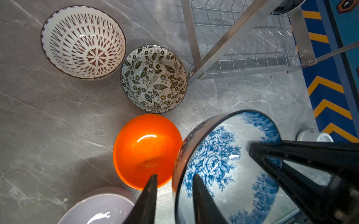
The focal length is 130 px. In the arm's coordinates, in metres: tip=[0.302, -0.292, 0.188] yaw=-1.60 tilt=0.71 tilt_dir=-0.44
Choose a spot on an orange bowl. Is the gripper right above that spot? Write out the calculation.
Orange bowl: pixel (145, 149)
Where the gripper would land: (175, 181)
Gap right in the image: about -0.007 m
Gap up in the image: about 0.005 m
Image right, in the arm's axes = (cos(yaw), sin(yaw)) = (cos(-1.60), sin(-1.60)) = (-0.029, -1.000)
Image up, in the arm's axes = (-sin(yaw), cos(yaw)) = (1.000, -0.029)
Move = gap right * image right + gap up * image up = -0.007 * (-0.029, -1.000) + 0.005 * (1.000, -0.029) = (0.005, 0.007) m
Goal = tip + move = (0.302, -0.292) + (0.005, 0.007) = (0.307, -0.285) m
Distance to move = sqrt(0.005^2 + 0.007^2) = 0.009 m
Lined up (within 0.02 m)? 0.009 < 0.02, so yes
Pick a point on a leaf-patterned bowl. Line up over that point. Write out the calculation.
Leaf-patterned bowl: pixel (153, 79)
Where the gripper would land: (175, 181)
Gap right in the image: about 0.004 m
Gap up in the image: about 0.138 m
Image right, in the arm's axes = (cos(yaw), sin(yaw)) = (cos(-1.60), sin(-1.60)) = (-0.029, -1.000)
Image up, in the arm's axes = (-sin(yaw), cos(yaw)) = (1.000, -0.029)
Move = gap right * image right + gap up * image up = 0.004 * (-0.029, -1.000) + 0.138 * (1.000, -0.029) = (0.138, -0.008) m
Goal = tip + move = (0.302, -0.292) + (0.138, -0.008) = (0.440, -0.300) m
Distance to move = sqrt(0.138^2 + (-0.008)^2) = 0.138 m
Lined up before moving (within 0.02 m)? 0.138 >= 0.02, so no
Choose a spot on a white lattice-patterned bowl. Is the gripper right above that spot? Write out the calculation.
White lattice-patterned bowl: pixel (83, 42)
Where the gripper would land: (175, 181)
Gap right in the image: about -0.125 m
Gap up in the image: about 0.185 m
Image right, in the arm's axes = (cos(yaw), sin(yaw)) = (cos(-1.60), sin(-1.60)) = (-0.029, -1.000)
Image up, in the arm's axes = (-sin(yaw), cos(yaw)) = (1.000, -0.029)
Move = gap right * image right + gap up * image up = -0.125 * (-0.029, -1.000) + 0.185 * (1.000, -0.029) = (0.189, 0.120) m
Goal = tip + move = (0.302, -0.292) + (0.189, 0.120) = (0.491, -0.172) m
Distance to move = sqrt(0.189^2 + 0.120^2) = 0.224 m
Lined up (within 0.02 m)? 0.224 >= 0.02, so no
